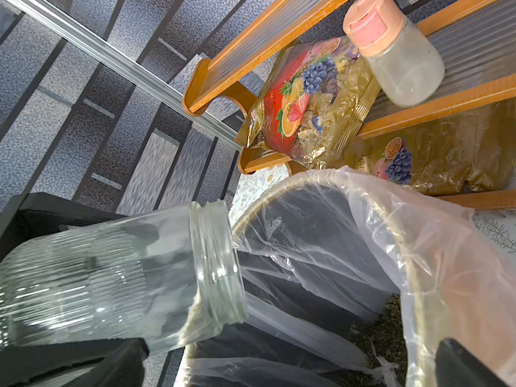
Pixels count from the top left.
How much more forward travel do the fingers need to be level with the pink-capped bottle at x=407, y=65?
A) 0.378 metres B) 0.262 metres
B)
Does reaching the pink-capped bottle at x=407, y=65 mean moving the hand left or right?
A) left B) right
B)
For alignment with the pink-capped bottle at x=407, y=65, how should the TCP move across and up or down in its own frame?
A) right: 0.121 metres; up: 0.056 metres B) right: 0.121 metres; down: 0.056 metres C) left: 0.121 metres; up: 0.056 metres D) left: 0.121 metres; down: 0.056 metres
A)
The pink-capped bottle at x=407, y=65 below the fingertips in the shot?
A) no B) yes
A)
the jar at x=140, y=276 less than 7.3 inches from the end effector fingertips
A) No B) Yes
B)
